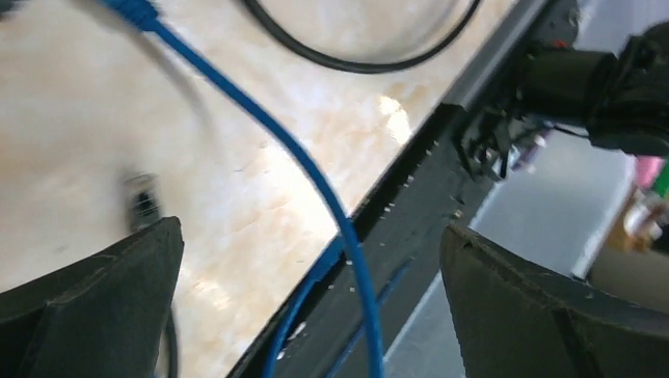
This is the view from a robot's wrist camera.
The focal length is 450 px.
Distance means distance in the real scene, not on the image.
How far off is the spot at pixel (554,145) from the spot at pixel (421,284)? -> 9.8 in.
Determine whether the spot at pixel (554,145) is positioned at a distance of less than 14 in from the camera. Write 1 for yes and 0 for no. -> 0
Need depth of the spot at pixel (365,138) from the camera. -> 11.3 in.
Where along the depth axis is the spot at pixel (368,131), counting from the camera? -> 11.3 in.
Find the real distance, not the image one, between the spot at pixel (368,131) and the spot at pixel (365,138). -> 0.2 in.
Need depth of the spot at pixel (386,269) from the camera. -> 13.8 in.
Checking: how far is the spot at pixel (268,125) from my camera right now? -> 8.4 in.
